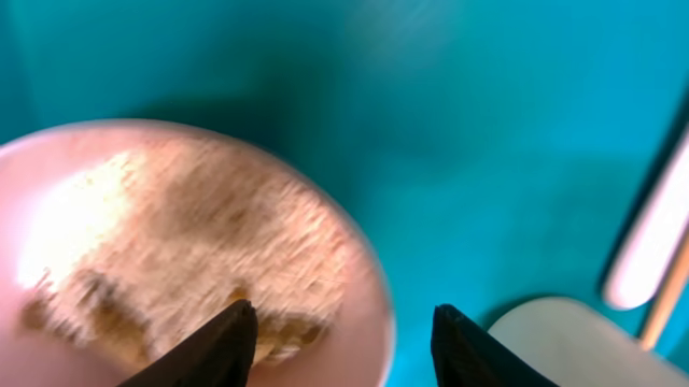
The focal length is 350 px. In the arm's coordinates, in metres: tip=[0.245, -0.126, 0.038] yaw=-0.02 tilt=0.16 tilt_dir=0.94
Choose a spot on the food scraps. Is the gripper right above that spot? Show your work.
Food scraps: pixel (195, 230)
Going straight down, the gripper lands at: (334, 261)
Error right in the image ≈ -0.044 m
Error up in the image ≈ 0.015 m
Image right, in the arm's axes = (cos(yaw), sin(yaw)) = (cos(-0.02), sin(-0.02)) = (1.000, -0.020)
Image up, in the arm's axes = (-sin(yaw), cos(yaw)) = (0.020, 1.000)
Move = error right · image right + error up · image up = -0.044 · (1.000, -0.020) + 0.015 · (0.020, 1.000) = (-0.044, 0.016) m
Target = tip + move = (0.245, -0.126) + (-0.044, 0.016) = (0.201, -0.110) m
Length of the move = √((-0.044)² + 0.016²) = 0.047 m
Lined up (within 0.02 m)? 0.047 ≥ 0.02, so no
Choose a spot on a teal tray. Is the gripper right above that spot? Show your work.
Teal tray: pixel (463, 129)
Going straight down, the gripper lands at: (334, 261)
Error right in the image ≈ 0.048 m
Error up in the image ≈ 0.045 m
Image right, in the arm's axes = (cos(yaw), sin(yaw)) = (cos(-0.02), sin(-0.02)) = (1.000, -0.020)
Image up, in the arm's axes = (-sin(yaw), cos(yaw)) = (0.020, 1.000)
Move = error right · image right + error up · image up = 0.048 · (1.000, -0.020) + 0.045 · (0.020, 1.000) = (0.049, 0.044) m
Target = tip + move = (0.245, -0.126) + (0.049, 0.044) = (0.294, -0.082) m
Length of the move = √(0.049² + 0.044²) = 0.066 m
Lined up (within 0.02 m)? 0.066 ≥ 0.02, so no
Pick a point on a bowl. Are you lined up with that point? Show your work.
Bowl: pixel (371, 284)
Going straight down, the gripper lands at: (334, 261)
Error right in the image ≈ 0.014 m
Error up in the image ≈ -0.009 m
Image right, in the arm's axes = (cos(yaw), sin(yaw)) = (cos(-0.02), sin(-0.02)) = (1.000, -0.020)
Image up, in the arm's axes = (-sin(yaw), cos(yaw)) = (0.020, 1.000)
Move = error right · image right + error up · image up = 0.014 · (1.000, -0.020) + (-0.009) · (0.020, 1.000) = (0.014, -0.009) m
Target = tip + move = (0.245, -0.126) + (0.014, -0.009) = (0.259, -0.135) m
Length of the move = √(0.014² + (-0.009)²) = 0.017 m
Lined up (within 0.02 m)? 0.017 < 0.02, so yes
